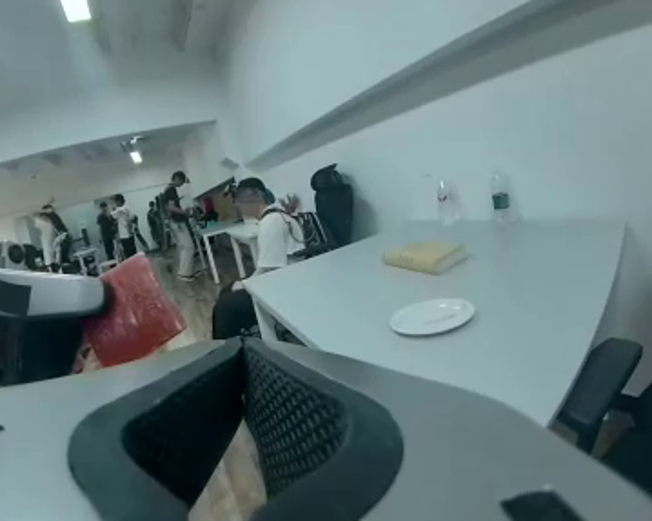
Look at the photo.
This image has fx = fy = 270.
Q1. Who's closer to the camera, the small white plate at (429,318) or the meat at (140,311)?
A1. That would be the meat.

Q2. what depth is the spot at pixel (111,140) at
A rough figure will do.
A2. I'd estimate 2.2 m.

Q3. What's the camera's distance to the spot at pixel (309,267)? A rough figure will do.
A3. Estimated at 1.1 m.

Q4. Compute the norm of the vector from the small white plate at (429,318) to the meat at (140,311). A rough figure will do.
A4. Roughly 0.5 m in a straight line.

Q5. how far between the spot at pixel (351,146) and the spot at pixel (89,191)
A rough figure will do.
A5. Close to 4.3 m.

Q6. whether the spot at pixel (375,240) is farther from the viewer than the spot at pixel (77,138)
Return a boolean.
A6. False

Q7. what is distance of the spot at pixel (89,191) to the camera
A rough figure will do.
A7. Looks like 3.3 m.

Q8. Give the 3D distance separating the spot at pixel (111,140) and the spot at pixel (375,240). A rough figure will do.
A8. Estimated: 3.0 m.

